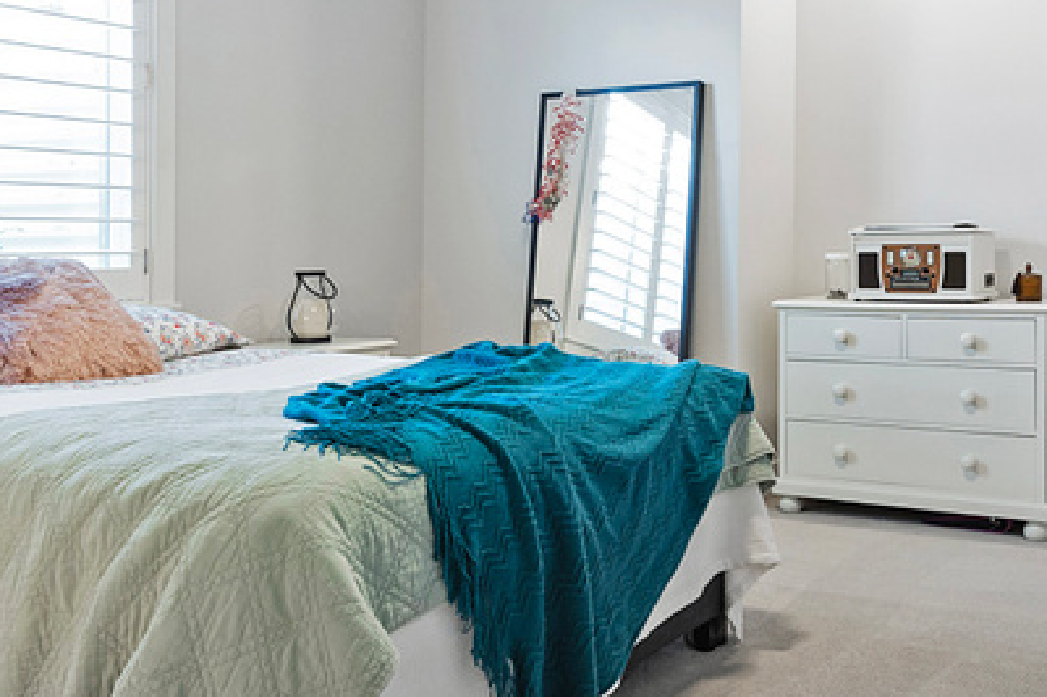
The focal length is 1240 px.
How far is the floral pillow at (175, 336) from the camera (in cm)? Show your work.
Opposite edges: (125, 310), (243, 344)
Real size ≈ 36.1 cm
Size in pixels = sqrt((243 - 125)^2 + (344 - 310)^2) = 123 px
Depth = focal length * real size / size in pixels = 1240 * 36.1 / 123 = 363.9 cm
